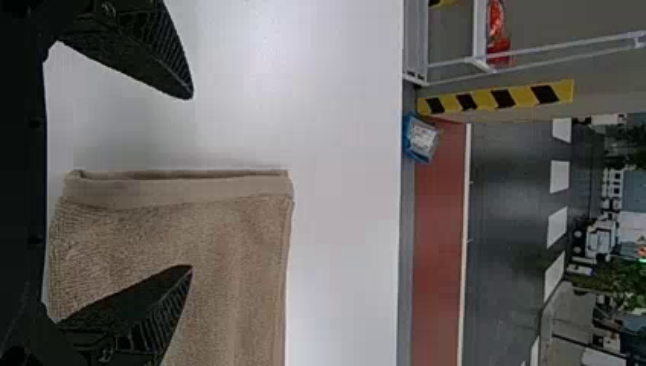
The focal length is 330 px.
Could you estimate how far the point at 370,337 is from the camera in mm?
405

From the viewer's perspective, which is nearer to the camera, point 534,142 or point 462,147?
point 462,147

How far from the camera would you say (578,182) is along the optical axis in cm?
776.2

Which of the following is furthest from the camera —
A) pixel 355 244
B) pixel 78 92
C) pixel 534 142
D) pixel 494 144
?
pixel 534 142

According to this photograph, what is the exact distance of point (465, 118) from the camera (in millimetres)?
2346

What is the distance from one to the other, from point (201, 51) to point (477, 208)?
10.444ft

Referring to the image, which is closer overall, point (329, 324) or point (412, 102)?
point (329, 324)

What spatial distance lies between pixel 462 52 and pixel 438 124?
63.6 cm

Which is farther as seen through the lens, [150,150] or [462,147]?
[462,147]

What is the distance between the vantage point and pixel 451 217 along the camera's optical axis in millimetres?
2647

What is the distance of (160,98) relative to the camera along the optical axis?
0.701 ft

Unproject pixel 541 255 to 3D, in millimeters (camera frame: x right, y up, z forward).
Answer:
(3462, -1170, 5183)

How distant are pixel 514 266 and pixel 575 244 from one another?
5.138 meters

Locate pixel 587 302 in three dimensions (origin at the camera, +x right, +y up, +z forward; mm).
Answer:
(6414, -2940, 7928)

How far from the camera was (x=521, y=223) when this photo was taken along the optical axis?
166.11 inches

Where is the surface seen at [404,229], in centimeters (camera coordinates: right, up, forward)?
(52.8, -31.1, 214.4)

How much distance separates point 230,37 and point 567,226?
8.659 metres

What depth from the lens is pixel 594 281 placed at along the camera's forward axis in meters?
6.864

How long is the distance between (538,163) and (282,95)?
5.454 meters

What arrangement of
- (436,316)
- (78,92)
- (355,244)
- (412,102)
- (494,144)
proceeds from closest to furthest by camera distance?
1. (78,92)
2. (355,244)
3. (412,102)
4. (436,316)
5. (494,144)

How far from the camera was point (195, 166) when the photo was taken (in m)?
0.234

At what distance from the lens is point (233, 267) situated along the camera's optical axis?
9.84 inches

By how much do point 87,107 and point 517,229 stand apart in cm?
468.5
